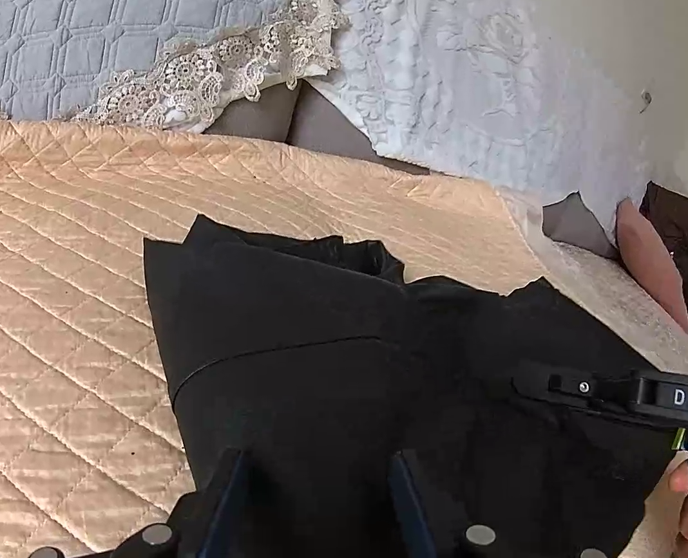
1. Compute the depth of the point at (439, 508) in camera coordinates. (Unit: centimetres) Use a full sentence.
The estimated depth of the point at (439, 508) from the camera is 8 cm.
2. From the camera, how far is the point at (180, 224) in centimetres? Use a full sentence.
The camera is separated from the point at (180, 224) by 32 cm.
3. In this picture, how far from the camera is the point at (502, 259) in centimetres? Tell me briefly.
The point at (502, 259) sits 53 cm from the camera.
4. Tell me: the point at (575, 374) or the point at (3, 439), which is nearer the camera? Use a full sentence.
Of the point at (575, 374) and the point at (3, 439), the one in front from the camera's view is the point at (3, 439).
5. Q: distance between the point at (439, 508) and the point at (3, 439) in centimetres? Use a full sentence.
Going straight from the point at (439, 508) to the point at (3, 439) covers 17 cm.
6. quick q: the point at (422, 553) under 15 cm from the cam? Reply YES or NO.
YES
7. Find the depth of the point at (625, 324). (Unit: centimetres) Use a full sentence.
From the viewpoint of this photo, the point at (625, 324) is 55 cm away.
